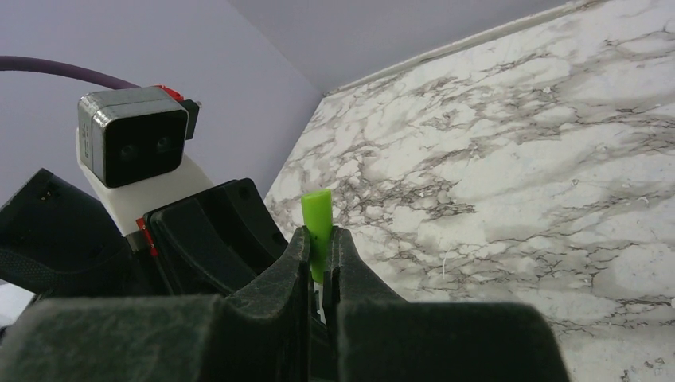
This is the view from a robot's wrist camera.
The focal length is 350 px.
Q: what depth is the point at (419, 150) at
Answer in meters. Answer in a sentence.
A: The depth of the point at (419, 150) is 0.535 m.
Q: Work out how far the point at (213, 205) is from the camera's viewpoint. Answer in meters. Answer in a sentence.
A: The range from the camera to the point at (213, 205) is 0.187 m.
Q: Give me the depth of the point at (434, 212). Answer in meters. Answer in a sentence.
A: Measured from the camera, the point at (434, 212) is 0.446 m away.
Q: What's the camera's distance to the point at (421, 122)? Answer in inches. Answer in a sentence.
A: Measured from the camera, the point at (421, 122) is 22.5 in away.
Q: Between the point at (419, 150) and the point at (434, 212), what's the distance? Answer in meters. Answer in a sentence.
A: A straight line from the point at (419, 150) to the point at (434, 212) would be 0.128 m long.
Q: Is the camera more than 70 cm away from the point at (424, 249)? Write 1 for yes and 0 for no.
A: 0
